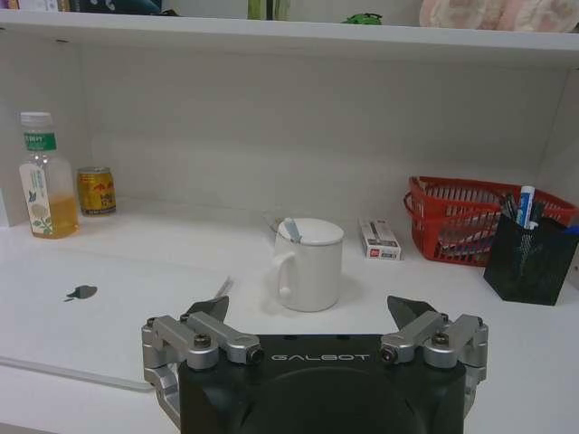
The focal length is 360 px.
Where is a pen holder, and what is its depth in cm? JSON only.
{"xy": [529, 261], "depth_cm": 48.6}
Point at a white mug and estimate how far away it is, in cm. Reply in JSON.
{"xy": [306, 261], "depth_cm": 42.6}
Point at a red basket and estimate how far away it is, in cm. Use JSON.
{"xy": [455, 212], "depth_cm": 56.5}
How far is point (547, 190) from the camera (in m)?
0.66
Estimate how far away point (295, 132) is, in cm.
74.0
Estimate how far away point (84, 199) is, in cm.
69.2
